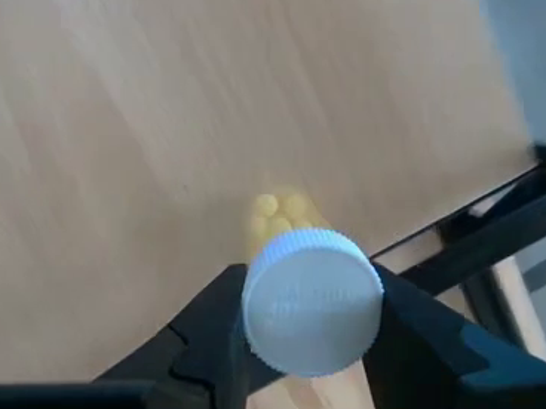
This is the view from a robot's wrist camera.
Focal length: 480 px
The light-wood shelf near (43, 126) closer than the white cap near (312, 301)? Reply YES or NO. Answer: NO
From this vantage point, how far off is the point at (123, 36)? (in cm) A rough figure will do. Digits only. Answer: 14
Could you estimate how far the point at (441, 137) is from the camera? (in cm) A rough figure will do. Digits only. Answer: 16
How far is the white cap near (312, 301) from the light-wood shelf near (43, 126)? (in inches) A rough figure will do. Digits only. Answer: 4
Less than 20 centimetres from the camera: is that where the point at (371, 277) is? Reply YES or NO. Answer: YES
